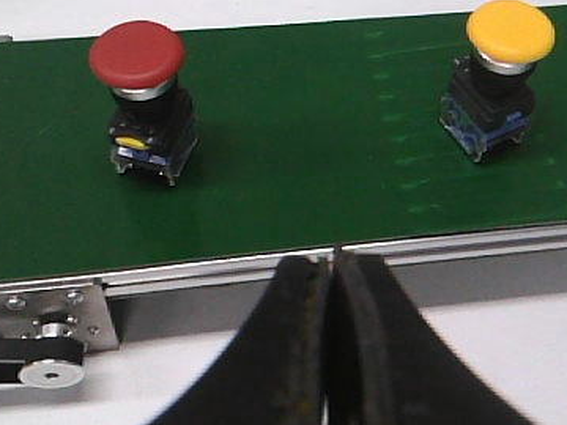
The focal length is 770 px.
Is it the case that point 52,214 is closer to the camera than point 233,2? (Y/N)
Y

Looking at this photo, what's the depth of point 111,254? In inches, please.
13.9

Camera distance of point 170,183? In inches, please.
14.4

